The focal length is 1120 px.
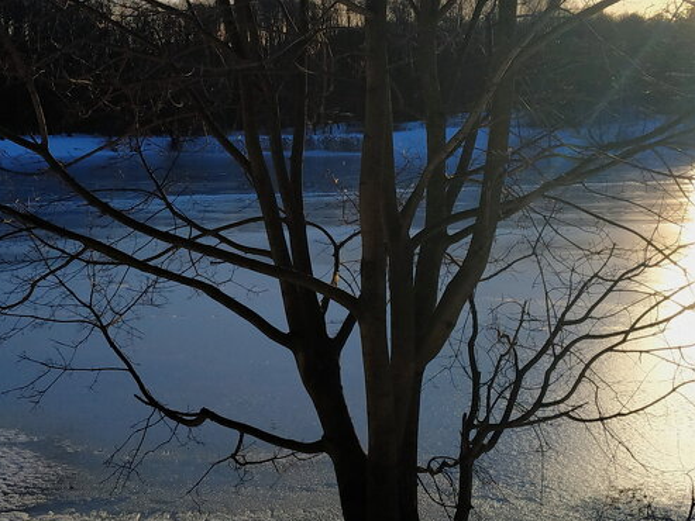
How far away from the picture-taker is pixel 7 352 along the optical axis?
1098cm

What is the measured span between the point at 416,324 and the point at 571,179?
4.20ft

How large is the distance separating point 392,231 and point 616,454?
3.79m

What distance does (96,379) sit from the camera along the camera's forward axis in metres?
9.98

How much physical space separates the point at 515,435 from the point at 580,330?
2.56 meters

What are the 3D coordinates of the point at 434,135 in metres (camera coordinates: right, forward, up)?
(0.44, 5.70, 0.63)

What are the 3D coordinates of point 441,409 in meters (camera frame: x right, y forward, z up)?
(0.74, 9.08, -1.18)

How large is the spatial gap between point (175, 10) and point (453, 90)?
168 cm

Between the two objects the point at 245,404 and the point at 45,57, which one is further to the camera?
the point at 245,404

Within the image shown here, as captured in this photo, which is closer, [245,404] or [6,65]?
[6,65]

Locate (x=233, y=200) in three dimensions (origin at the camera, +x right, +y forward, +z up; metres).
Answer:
(-2.47, 24.05, 1.30)

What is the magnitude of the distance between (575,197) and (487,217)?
14959mm

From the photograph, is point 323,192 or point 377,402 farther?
point 323,192

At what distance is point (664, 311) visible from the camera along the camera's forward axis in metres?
11.2

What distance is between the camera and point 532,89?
6433 millimetres

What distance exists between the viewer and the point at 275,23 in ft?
21.0

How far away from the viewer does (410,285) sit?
546cm

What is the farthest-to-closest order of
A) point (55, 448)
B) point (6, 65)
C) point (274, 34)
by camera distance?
1. point (55, 448)
2. point (274, 34)
3. point (6, 65)

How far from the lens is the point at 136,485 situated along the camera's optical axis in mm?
7447

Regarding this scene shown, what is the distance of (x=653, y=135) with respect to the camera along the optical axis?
5.06 metres

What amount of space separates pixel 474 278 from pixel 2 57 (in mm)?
2519

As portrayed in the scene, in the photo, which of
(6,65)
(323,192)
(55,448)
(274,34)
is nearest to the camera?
(6,65)

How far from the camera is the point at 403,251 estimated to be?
525cm
